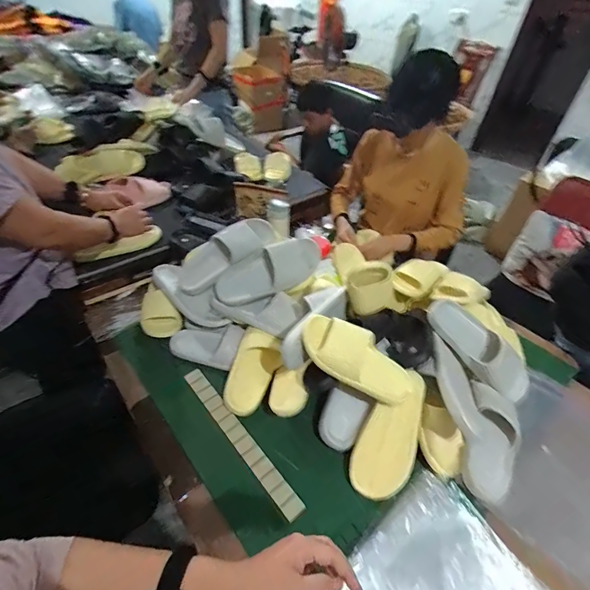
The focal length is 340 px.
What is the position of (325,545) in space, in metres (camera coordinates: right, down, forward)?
(0.033, 0.272, 0.372)

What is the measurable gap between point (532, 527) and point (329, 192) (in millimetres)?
1152

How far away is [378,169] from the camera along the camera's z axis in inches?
44.96

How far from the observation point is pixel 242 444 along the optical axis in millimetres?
706

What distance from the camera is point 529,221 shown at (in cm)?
137.4

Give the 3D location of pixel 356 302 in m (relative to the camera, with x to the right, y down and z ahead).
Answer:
(0.133, 0.017, 0.751)

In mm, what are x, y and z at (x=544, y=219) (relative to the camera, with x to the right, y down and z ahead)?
(980, -297, 1350)

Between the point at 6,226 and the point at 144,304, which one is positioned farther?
the point at 144,304

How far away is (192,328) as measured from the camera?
2.902ft

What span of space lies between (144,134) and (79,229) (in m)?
0.67

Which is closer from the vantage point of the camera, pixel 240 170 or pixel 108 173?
pixel 108 173

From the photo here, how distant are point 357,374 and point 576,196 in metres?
1.23

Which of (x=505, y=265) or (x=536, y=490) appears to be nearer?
(x=536, y=490)

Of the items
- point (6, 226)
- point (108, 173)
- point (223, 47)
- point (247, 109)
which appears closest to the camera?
point (6, 226)

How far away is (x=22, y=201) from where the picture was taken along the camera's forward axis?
2.044 ft

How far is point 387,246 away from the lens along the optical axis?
3.572 feet

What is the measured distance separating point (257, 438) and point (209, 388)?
0.17 metres

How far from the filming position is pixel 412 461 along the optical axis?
2.125 ft

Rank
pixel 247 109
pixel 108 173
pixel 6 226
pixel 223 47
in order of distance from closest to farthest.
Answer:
pixel 6 226 → pixel 108 173 → pixel 223 47 → pixel 247 109

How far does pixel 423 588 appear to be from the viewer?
532 millimetres

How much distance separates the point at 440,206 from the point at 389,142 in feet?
0.84

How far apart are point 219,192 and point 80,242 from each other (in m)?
0.52

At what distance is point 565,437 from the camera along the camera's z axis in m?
0.85
